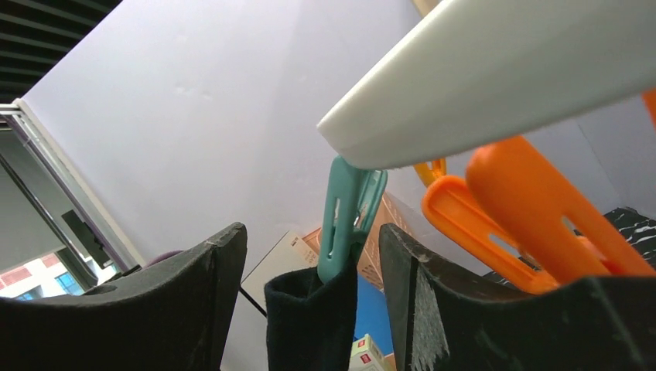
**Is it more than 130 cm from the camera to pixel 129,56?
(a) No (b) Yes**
(a)

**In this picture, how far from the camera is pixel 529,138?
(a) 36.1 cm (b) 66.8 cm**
(b)

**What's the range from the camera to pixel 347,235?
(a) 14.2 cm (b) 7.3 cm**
(a)

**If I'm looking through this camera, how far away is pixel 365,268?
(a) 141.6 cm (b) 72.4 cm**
(b)

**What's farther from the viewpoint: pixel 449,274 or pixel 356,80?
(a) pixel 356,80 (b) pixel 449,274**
(a)

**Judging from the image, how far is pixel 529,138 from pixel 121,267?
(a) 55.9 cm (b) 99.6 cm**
(b)

